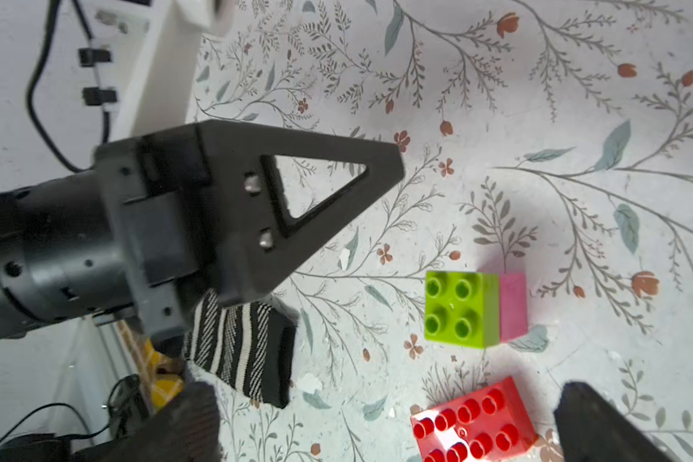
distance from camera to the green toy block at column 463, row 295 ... 7.3 in.
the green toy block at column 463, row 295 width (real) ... 1.4 in.
